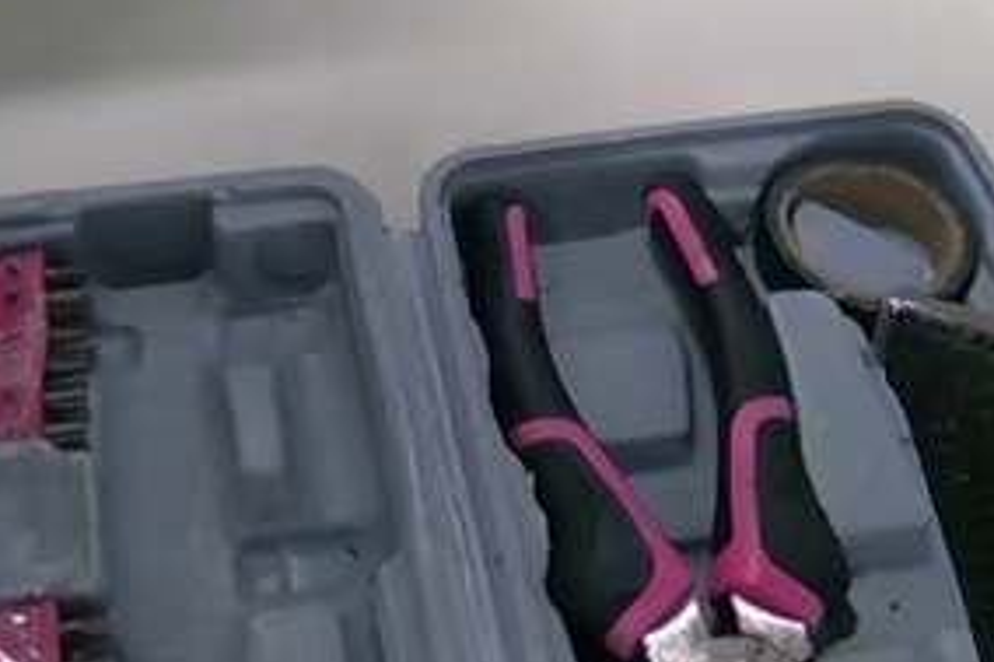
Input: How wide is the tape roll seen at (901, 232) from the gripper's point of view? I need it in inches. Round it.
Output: around 2 in
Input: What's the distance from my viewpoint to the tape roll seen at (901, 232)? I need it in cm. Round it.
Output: around 28 cm
